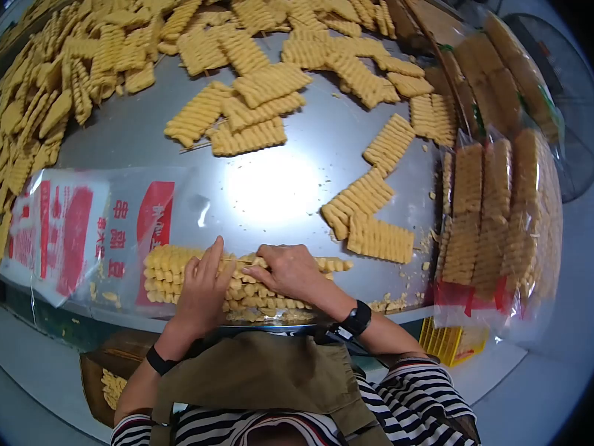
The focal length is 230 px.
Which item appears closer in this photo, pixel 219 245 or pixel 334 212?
pixel 219 245

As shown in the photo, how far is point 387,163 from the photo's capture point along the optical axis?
0.473 m

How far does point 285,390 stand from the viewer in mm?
169

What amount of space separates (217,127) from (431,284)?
62.5cm

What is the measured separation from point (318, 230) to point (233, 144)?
0.768ft

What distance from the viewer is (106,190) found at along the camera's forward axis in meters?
0.360

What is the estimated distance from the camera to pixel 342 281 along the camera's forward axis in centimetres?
44.5

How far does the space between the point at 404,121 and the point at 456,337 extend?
1.344m

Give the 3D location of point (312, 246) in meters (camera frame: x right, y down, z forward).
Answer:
(0.031, 0.046, 0.446)

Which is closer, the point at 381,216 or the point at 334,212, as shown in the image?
the point at 334,212

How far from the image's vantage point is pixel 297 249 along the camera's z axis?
33.6cm

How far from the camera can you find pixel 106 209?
358 millimetres

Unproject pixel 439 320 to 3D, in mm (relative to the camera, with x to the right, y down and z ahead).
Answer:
(346, 229, 433)

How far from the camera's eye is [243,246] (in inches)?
16.27

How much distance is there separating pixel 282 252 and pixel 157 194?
0.277 m

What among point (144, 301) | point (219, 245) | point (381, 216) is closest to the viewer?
point (219, 245)

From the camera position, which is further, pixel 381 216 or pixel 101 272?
pixel 381 216

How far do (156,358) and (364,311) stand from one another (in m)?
0.317

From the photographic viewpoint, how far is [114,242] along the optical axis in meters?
0.358

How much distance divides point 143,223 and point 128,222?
3.6 cm

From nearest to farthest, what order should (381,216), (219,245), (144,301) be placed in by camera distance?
(219,245) < (144,301) < (381,216)

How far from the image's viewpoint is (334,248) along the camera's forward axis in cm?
45.5

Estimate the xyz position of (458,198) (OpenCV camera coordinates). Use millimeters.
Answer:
(389, -58, 443)
